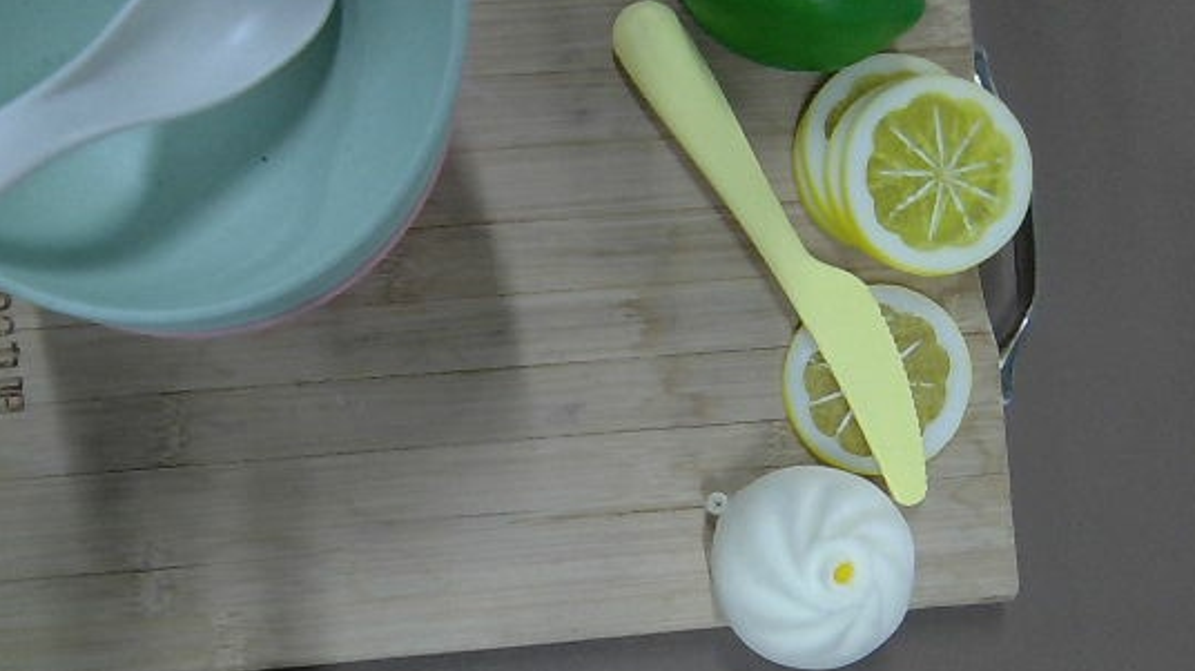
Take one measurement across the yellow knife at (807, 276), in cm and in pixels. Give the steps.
Actual size ≈ 16.5 cm
Endpoints: (636, 3), (924, 462)
Apparent size = √((924 - 636)² + (462 - 3)²) = 542 px
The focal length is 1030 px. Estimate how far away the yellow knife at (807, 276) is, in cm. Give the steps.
Depth = focal length · actual size / apparent size = 1030 · 16.5 / 542 = 31.4 cm
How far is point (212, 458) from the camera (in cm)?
31.4
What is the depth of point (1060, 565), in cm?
33.8
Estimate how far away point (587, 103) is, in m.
0.319
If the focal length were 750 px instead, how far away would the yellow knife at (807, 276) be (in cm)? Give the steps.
Depth = focal length · actual size / apparent size = 750 · 16.5 / 542 = 22.8 cm
